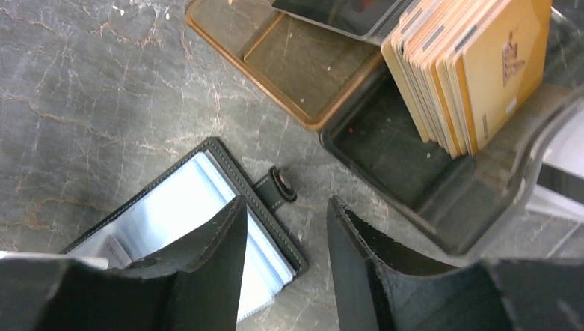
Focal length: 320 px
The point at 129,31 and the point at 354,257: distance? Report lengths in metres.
0.211 m

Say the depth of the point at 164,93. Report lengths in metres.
0.210 m

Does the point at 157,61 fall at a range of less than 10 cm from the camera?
nope

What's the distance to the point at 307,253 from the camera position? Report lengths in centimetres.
20.5 cm

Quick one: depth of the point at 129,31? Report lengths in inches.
8.3 in

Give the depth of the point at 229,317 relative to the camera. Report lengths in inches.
3.8 in

